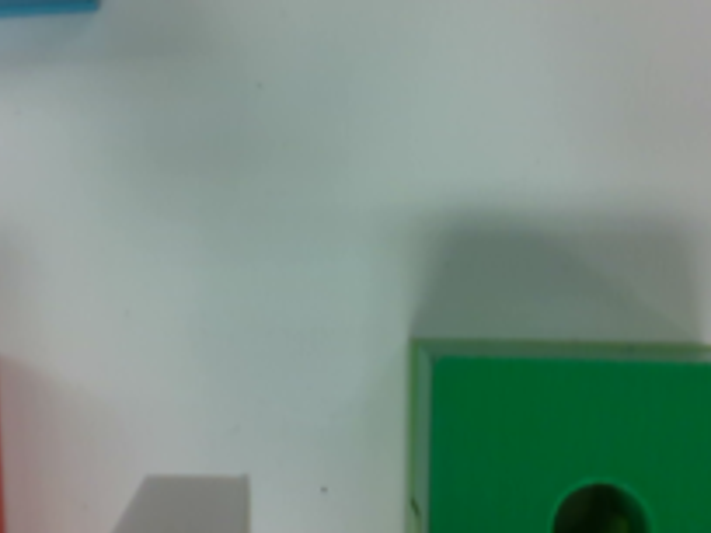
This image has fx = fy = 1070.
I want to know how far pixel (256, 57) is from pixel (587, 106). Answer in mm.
65 millimetres
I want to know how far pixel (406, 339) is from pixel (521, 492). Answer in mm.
40 millimetres
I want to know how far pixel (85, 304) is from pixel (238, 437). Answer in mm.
39 millimetres
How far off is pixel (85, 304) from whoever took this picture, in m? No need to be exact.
0.20 metres
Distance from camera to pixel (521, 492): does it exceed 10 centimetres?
yes
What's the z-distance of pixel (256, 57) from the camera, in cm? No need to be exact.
20 centimetres
